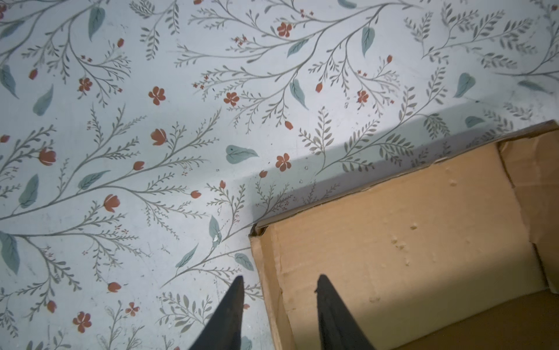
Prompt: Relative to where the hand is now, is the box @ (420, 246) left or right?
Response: right

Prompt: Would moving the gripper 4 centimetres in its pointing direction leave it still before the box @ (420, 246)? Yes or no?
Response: Yes.

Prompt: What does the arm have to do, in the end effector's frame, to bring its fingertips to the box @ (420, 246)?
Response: Right 14.7 centimetres, then down 6.4 centimetres, then forward 8.7 centimetres.

